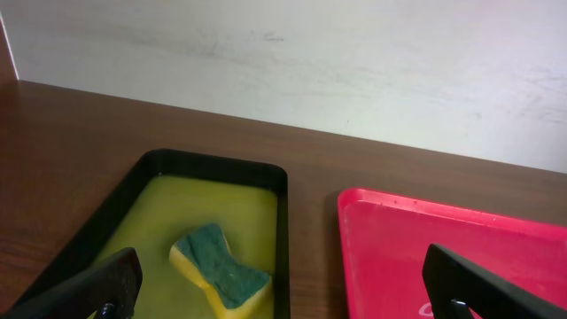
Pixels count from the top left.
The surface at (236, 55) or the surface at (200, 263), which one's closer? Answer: surface at (200, 263)
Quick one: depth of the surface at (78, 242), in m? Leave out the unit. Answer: 0.25
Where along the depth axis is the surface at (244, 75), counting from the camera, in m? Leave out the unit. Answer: 0.58
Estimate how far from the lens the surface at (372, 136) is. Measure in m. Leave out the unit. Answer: 0.64
